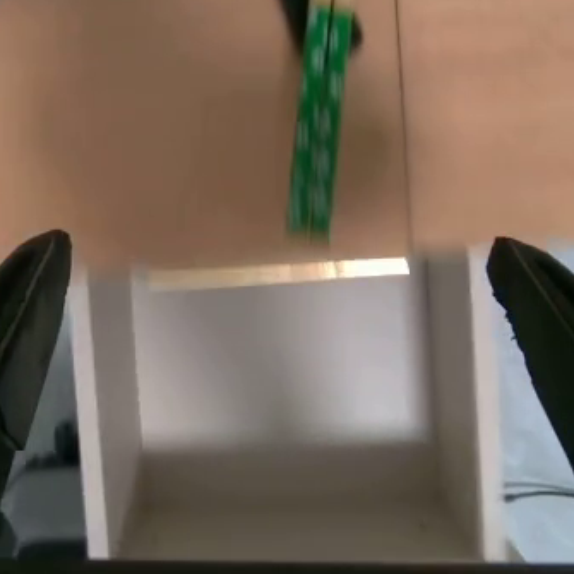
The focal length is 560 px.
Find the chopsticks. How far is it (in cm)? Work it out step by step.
Position in the image: (317, 129)
Edges: (299, 95), (342, 100)
Apparent span = sqrt((342 - 299)^2 + (100 - 95)^2) = 43 px
Physical span: about 1.6 cm
Distance from the camera = focal length * physical span / apparent span = 560 * 1.6 / 43 = 20.8 cm
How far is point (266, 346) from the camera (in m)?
0.613
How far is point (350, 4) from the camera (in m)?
0.209
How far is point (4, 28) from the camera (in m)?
0.220
